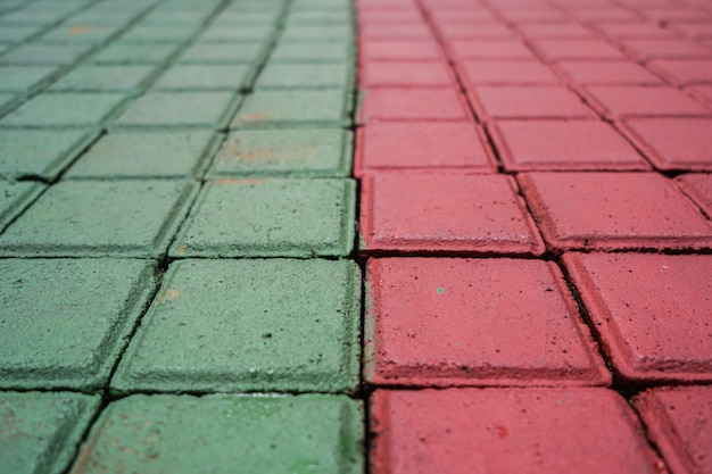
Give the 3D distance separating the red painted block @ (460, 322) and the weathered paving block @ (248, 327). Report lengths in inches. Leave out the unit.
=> 7.3
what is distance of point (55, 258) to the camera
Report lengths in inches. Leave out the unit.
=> 23.3
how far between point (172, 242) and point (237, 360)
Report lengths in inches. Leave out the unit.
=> 7.5
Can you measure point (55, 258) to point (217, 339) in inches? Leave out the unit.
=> 8.6
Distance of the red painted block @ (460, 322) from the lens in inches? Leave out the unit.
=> 20.2
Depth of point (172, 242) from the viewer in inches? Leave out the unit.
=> 24.2
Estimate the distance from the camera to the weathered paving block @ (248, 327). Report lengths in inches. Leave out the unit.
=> 20.1
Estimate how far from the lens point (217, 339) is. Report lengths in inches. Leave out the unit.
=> 19.6
